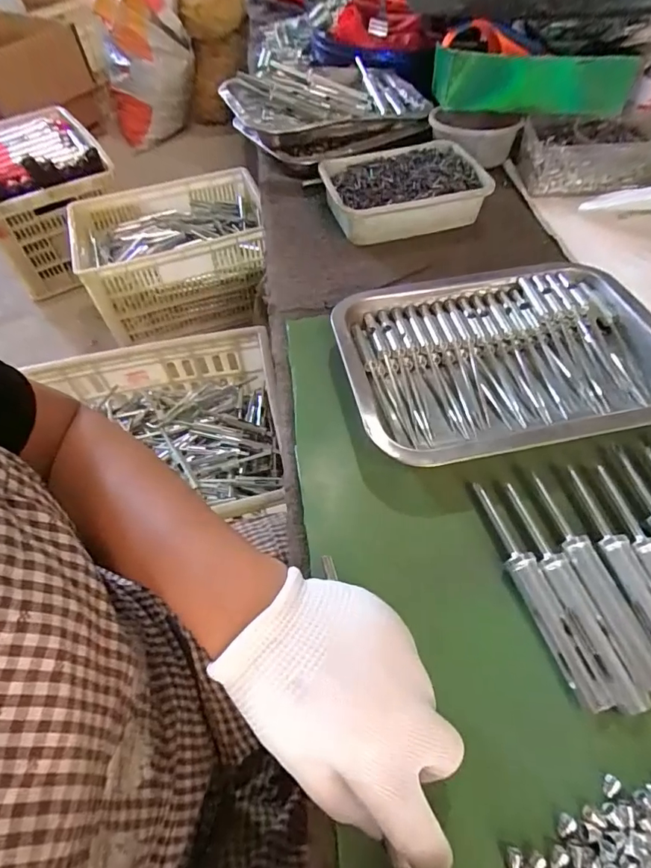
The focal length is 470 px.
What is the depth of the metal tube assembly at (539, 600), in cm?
29.0
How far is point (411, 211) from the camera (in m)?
0.526
